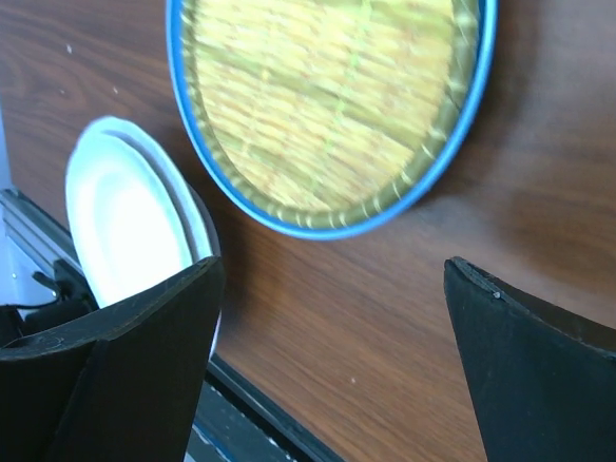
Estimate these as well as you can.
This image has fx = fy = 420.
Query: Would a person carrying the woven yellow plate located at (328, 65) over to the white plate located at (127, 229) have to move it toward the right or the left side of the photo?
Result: left
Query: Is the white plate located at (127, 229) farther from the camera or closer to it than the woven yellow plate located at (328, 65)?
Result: farther
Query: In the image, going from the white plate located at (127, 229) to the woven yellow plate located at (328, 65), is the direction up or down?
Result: up
